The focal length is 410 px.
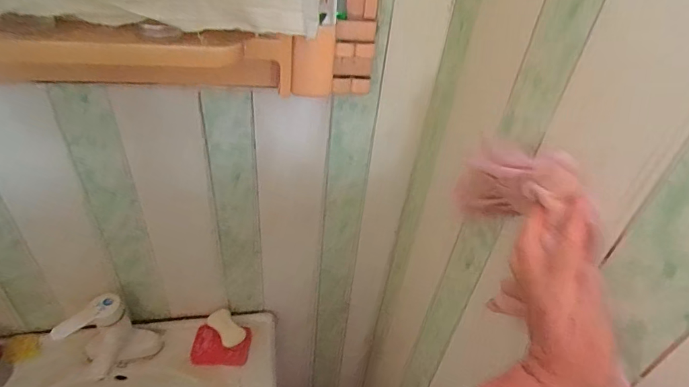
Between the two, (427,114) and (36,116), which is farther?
(36,116)

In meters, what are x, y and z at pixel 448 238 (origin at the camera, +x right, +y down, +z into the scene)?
(0.160, 0.069, 0.624)

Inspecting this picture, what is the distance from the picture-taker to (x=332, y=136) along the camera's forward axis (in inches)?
27.36

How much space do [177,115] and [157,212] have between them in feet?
0.64

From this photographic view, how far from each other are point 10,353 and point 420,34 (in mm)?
996

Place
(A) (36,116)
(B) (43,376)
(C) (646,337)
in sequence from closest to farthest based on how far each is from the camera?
(C) (646,337), (B) (43,376), (A) (36,116)

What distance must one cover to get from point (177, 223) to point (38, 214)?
333mm

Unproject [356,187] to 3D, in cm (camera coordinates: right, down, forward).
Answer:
(2.3, -1.1, 77.2)

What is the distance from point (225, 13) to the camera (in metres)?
0.47

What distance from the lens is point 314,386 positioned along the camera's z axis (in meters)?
1.17

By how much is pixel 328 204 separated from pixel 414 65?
1.001 feet

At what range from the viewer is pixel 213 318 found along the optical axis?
90.6 cm

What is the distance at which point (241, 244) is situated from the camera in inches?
31.94

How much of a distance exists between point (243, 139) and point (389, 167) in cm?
26.9

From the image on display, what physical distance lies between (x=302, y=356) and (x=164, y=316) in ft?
1.21

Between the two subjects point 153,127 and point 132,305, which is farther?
point 132,305

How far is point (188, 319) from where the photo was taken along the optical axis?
97.5 cm

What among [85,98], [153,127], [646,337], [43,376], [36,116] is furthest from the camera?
[36,116]

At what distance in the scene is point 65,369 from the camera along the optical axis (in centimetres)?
82.1

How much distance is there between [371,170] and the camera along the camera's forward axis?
29.53 inches

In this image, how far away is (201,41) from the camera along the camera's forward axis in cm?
48.9

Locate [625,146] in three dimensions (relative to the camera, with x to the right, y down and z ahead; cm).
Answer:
(21.4, -3.6, 30.9)

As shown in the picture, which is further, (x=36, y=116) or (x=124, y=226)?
(x=36, y=116)
